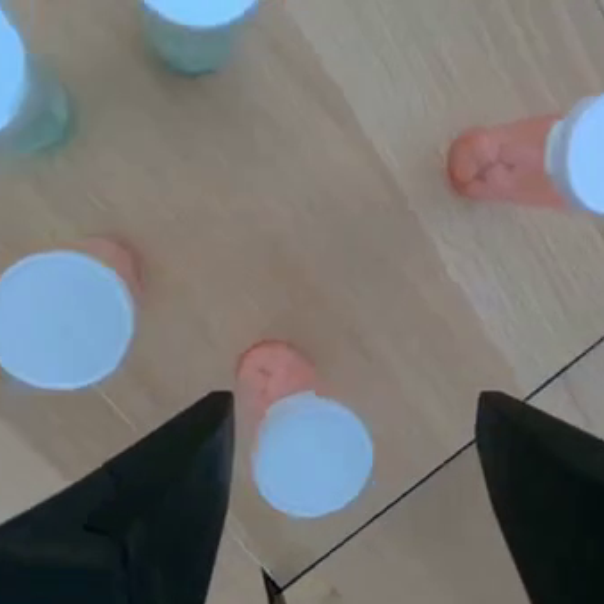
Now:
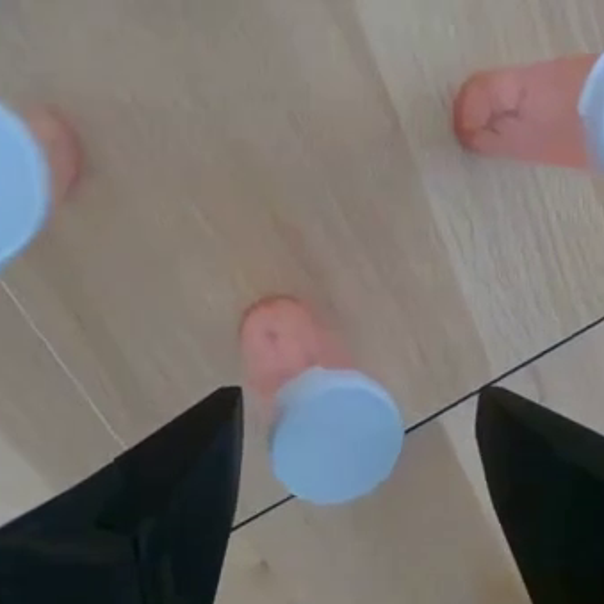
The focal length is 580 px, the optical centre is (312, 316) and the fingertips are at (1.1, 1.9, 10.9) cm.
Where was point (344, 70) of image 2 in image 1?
[345, 153]
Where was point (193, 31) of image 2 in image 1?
[215, 146]
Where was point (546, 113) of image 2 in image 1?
[522, 164]
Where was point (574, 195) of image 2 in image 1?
[566, 223]
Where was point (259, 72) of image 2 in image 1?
[273, 169]
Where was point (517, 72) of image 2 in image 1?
[494, 131]
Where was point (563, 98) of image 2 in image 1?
[534, 153]
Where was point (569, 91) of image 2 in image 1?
[537, 148]
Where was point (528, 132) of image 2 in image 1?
[510, 181]
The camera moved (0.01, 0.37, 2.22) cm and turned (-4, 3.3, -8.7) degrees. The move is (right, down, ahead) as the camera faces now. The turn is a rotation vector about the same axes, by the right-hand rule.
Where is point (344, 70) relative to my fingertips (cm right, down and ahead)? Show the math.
Match in image 1: (345, 153)
Lens distortion: small
Corrected for the turn = (345, 153) rotated by (4, -3.3, 8.7) degrees = (340, 114)
Parallax in y = 114 - 70 = 44 px
Pixels from centre = 114 - 316 = -202 px
Depth = (focal length · move down - pixels from centre · move ahead) / parallax = (580 · 0.37 - (-202) · 2.22) / 44 = (214.6 - (-448.44)) / 44 = 663.04 / 44 = 15.1 cm
Right of the camera = (x - centre x) · depth / focal length = (344 - 312) · 15.1 / 580 = 0.8 cm
Down from the camera = (y - centre y) · depth / focal length = (70 - 316) · 15.1 / 580 = -6.4 cm
From the fingertips = (right, down, depth) - fingertips = (0.8, -6.4, 15.1) - (1.1, 1.9, 10.9) = (-0.3, -8.3, 4.2) cm
Between the fingers? no
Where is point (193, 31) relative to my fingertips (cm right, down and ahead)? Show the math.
Match in image 1: (215, 146)
Lens distortion: small
Corrected for the turn = (215, 146) rotated by (4, -3.3, 8.7) degrees = (209, 83)
Parallax in y = 83 - 31 = 52 px
Pixels from centre = 83 - 316 = -233 px
Depth = (focal length · move down - pixels from centre · move ahead) / parallax = (580 · 0.37 - (-233) · 2.22) / 52 = (214.6 - (-517.26)) / 52 = 731.86 / 52 = 14.1 cm
Right of the camera = (x - centre x) · depth / focal length = (193 - 312) · 14.1 / 580 = -2.9 cm
Down from the camera = (y - centre y) · depth / focal length = (31 - 316) · 14.1 / 580 = -6.9 cm
From the fingertips = (right, down, depth) - fingertips = (-2.9, -6.9, 14.1) - (1.1, 1.9, 10.9) = (-4.0, -8.8, 3.2) cm
Between the fingers? no
